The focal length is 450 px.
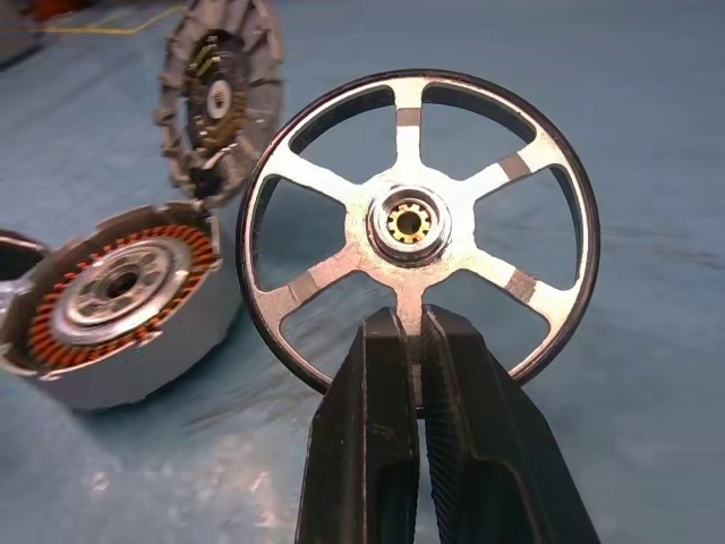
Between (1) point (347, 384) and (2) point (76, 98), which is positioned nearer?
(1) point (347, 384)

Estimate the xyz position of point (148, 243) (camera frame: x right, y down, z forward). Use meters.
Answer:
(-0.098, -0.014, 0.209)

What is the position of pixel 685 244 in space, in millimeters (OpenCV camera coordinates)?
(129, -11, 171)

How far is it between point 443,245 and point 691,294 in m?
0.115

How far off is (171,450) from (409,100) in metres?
0.147

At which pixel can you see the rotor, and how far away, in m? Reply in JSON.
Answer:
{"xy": [414, 227], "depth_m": 0.103}

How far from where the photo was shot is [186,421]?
17.2 cm

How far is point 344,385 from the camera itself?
7.3 cm

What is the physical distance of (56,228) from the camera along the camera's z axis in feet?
1.003

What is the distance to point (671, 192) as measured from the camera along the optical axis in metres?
0.191

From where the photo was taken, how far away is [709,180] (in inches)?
7.46

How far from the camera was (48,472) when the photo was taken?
0.171 m

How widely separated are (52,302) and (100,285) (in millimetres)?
23

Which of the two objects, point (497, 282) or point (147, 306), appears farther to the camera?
point (147, 306)

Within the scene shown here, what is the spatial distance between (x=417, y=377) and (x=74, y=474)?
0.153 m

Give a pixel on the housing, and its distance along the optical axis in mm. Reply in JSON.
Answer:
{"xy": [119, 299], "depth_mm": 186}

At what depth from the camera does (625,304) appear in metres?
0.160

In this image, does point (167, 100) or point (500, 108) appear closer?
point (500, 108)

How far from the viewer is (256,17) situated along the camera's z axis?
0.177 meters
